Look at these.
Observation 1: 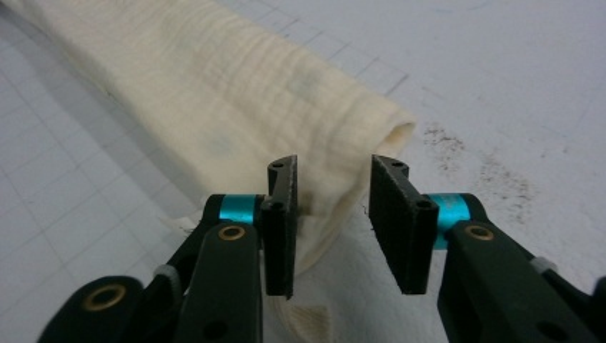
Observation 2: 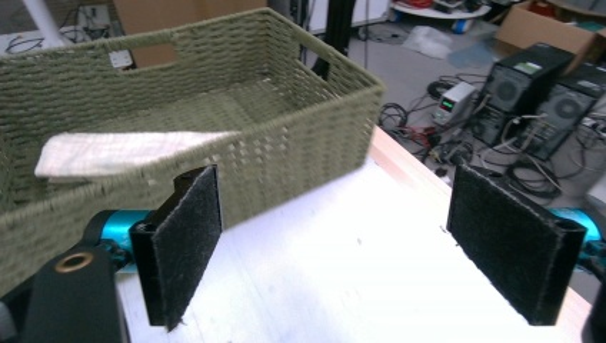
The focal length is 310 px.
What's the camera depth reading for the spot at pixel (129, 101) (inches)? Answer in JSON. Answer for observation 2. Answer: {"answer_in": 17.3}
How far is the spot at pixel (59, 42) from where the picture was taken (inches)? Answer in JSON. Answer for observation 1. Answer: {"answer_in": 7.0}
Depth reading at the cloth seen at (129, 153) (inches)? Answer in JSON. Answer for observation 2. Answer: {"answer_in": 14.3}
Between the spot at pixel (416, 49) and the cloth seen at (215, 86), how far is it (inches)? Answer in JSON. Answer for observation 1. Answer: {"answer_in": 4.4}
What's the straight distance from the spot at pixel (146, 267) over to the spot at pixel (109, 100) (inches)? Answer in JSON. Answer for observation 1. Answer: {"answer_in": 3.8}
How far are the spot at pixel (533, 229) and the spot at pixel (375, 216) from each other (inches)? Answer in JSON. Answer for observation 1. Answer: {"answer_in": 2.6}
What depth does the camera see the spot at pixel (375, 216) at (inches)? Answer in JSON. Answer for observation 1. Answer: {"answer_in": 3.8}
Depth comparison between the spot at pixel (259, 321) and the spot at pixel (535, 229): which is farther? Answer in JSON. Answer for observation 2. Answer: {"answer": "spot at pixel (259, 321)"}
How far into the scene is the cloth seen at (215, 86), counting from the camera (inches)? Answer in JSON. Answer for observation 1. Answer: {"answer_in": 5.6}
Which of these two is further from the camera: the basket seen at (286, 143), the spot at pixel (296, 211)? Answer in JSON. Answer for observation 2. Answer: {"answer": "spot at pixel (296, 211)"}
